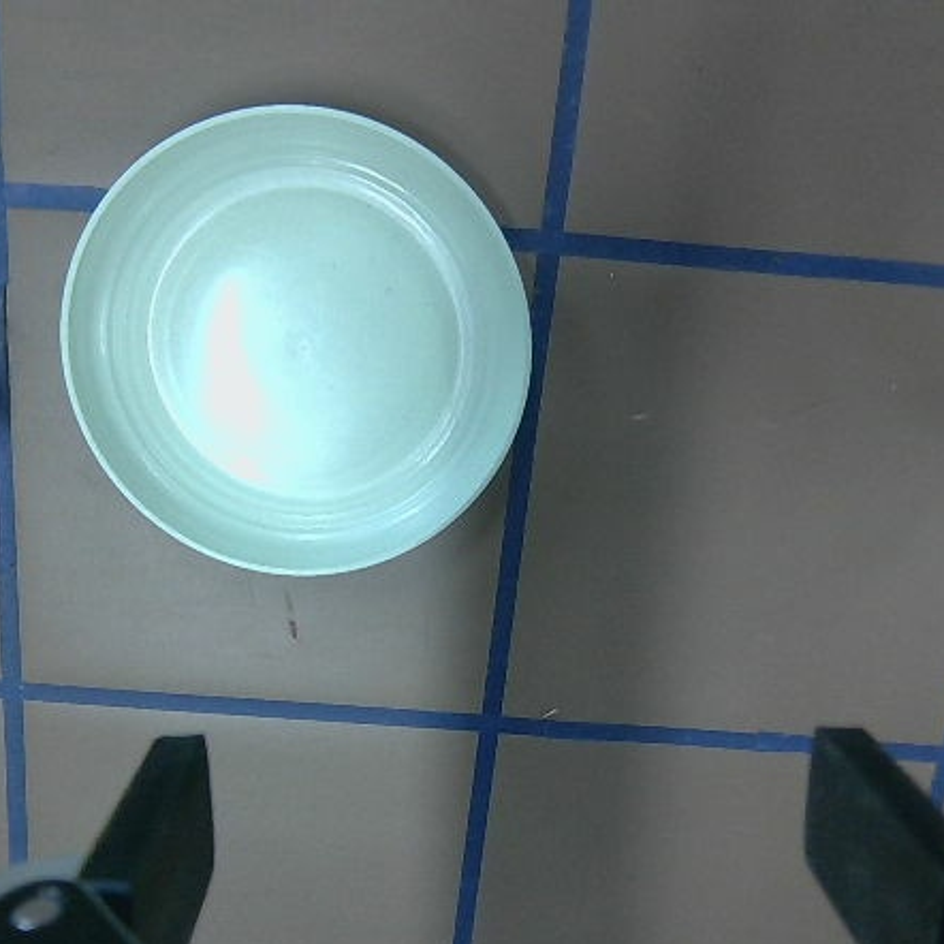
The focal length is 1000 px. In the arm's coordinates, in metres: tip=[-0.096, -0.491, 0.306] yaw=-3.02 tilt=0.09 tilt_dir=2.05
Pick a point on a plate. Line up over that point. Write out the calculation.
Plate: at (295, 340)
Spot straight below the gripper: (454, 403)
Gap right in the picture ≈ -0.070 m
Gap up in the picture ≈ 0.029 m
Picture right, in the arm's axes = (cos(yaw), sin(yaw)) = (cos(-3.02), sin(-3.02)) = (-0.993, -0.121)
Picture up, in the arm's axes = (-sin(yaw), cos(yaw)) = (0.121, -0.993)
Move = gap right × picture right + gap up × picture up = -0.070 × (-0.993, -0.121) + 0.029 × (0.121, -0.993) = (0.073, -0.020) m
Goal = tip + move = (-0.096, -0.491) + (0.073, -0.020) = (-0.023, -0.511) m
Distance to move = √(0.073² + (-0.020)²) = 0.076 m
Lined up before the move (within 0.02 m)? 0.076 ≥ 0.02, so no
